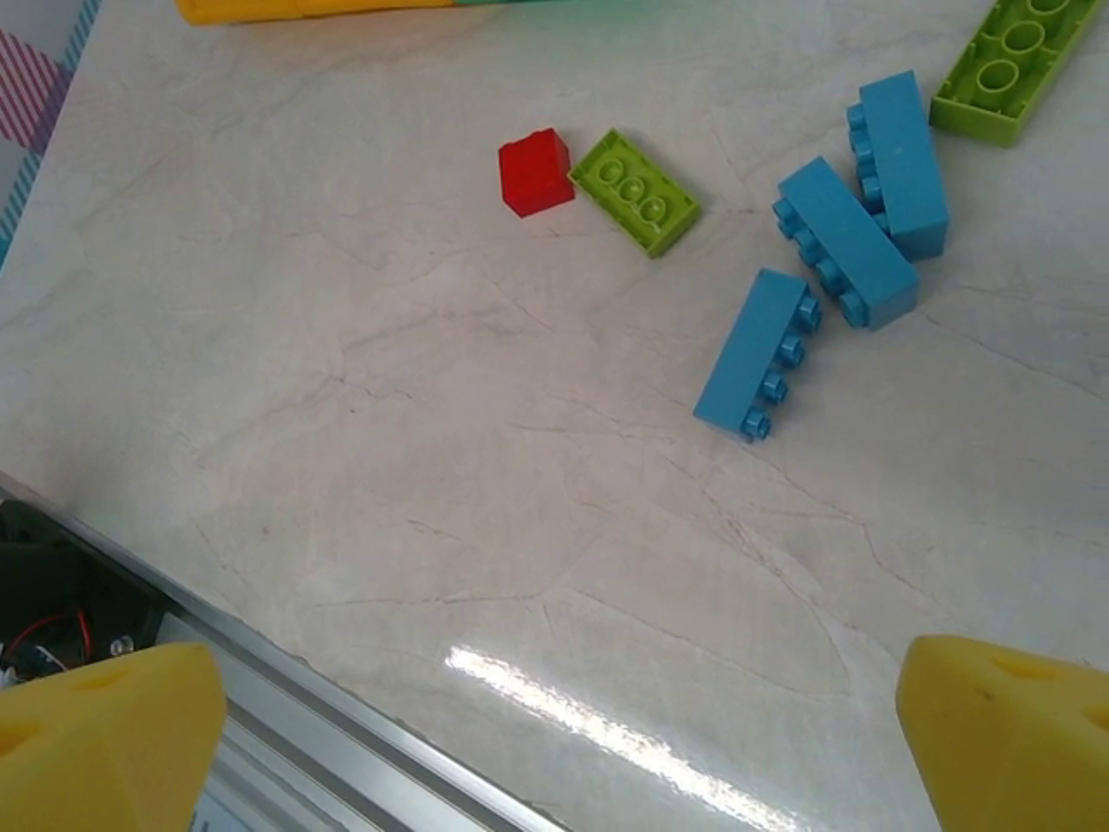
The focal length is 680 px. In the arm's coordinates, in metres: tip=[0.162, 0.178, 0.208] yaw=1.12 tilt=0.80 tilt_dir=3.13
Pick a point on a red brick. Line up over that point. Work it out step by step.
Red brick: at (536, 172)
Going straight down, the gripper lands at: (761, 619)
Offset right in the image ≈ -0.086 m
Offset up in the image ≈ 0.212 m
Image right, in the arm's axes = (cos(yaw), sin(yaw)) = (cos(1.12), sin(1.12)) = (0.436, 0.900)
Image up, in the arm's axes = (-sin(yaw), cos(yaw)) = (-0.900, 0.436)
Move = offset right × image right + offset up × image up = -0.086 × (0.436, 0.900) + 0.212 × (-0.900, 0.436) = (-0.228, 0.015) m
New position = tip + move = (0.162, 0.178) + (-0.228, 0.015) = (-0.066, 0.193) m
Length of the move = √((-0.228)² + 0.015²) = 0.228 m
Lined up before moving (within 0.02 m)? 0.228 ≥ 0.02, so no
